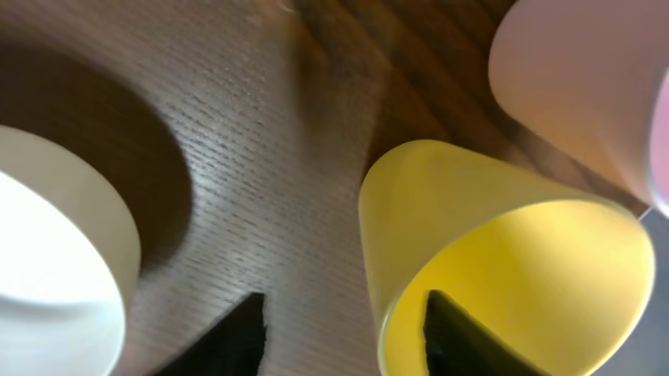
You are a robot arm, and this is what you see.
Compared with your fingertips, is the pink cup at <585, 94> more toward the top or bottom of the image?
top
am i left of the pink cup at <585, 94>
yes
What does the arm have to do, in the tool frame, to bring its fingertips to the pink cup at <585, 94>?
6.4 cm right, 5.6 cm up, 1.7 cm forward
